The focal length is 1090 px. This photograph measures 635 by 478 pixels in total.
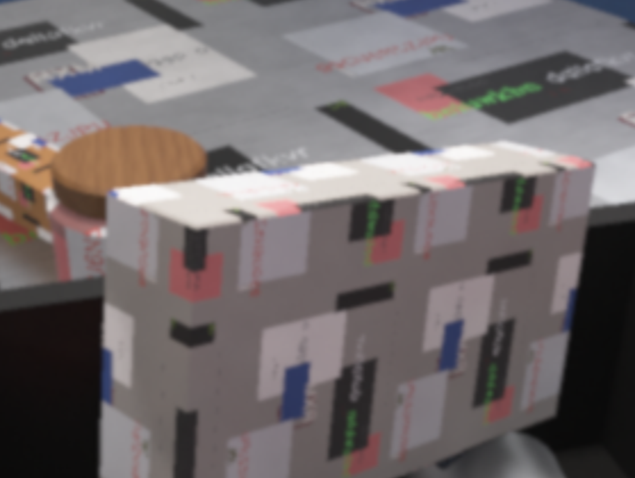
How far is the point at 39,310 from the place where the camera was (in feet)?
1.264

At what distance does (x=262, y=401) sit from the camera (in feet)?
0.940

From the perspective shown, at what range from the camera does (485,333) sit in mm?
351

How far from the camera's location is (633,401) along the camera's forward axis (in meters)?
0.471

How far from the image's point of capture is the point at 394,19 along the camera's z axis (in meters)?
1.023

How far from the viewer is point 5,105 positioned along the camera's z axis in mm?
845

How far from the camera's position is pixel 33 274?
629 mm

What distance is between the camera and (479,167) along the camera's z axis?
34.7 centimetres

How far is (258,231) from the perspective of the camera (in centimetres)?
27.0
